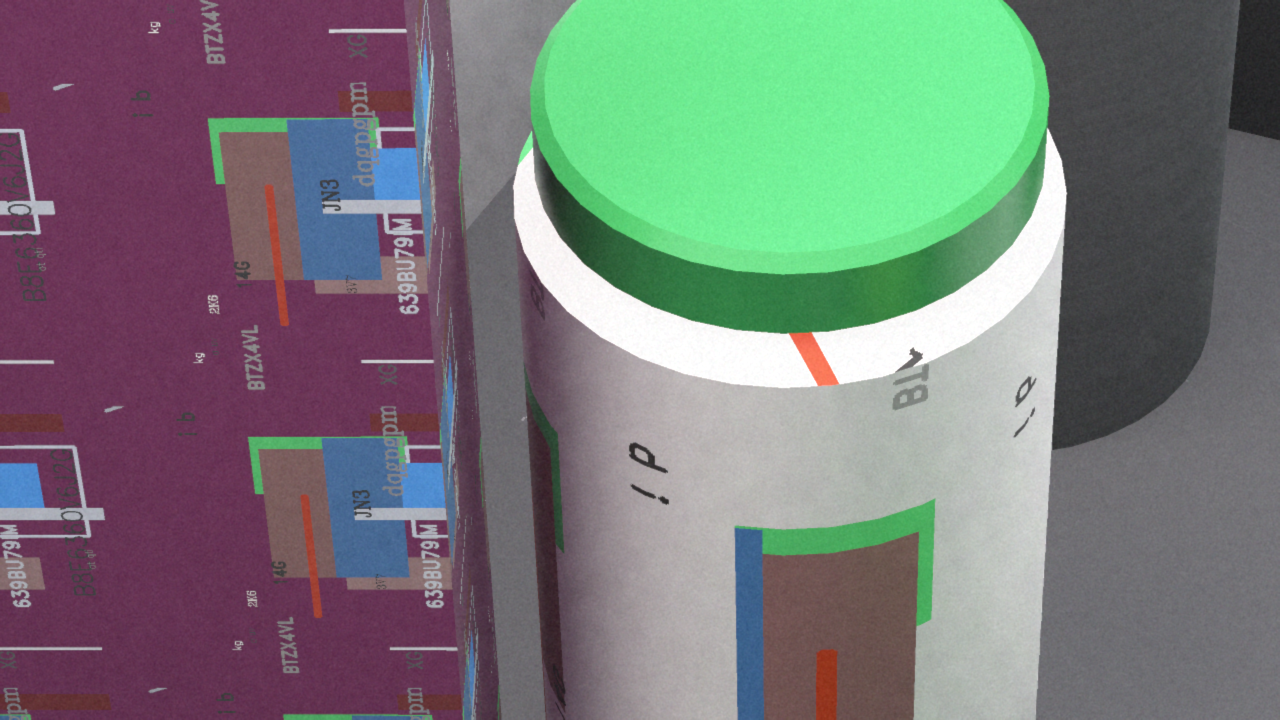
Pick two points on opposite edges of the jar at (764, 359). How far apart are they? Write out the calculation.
Real span ≈ 7.4 cm
Opposite edges: (523, 359), (1056, 359)
Span in the image = 1056 - 523 = 533 px
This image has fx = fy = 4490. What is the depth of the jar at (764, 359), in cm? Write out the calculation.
Depth = focal length · real span / span in the image = 4490 · 7.4 / 533 = 62.3 cm
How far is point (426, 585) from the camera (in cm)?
61.5
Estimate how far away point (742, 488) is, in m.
0.610
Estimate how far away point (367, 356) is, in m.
0.583
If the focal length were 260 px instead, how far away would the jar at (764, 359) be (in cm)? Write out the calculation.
Depth = focal length · real span / span in the image = 260 · 7.4 / 533 = 3.6 cm
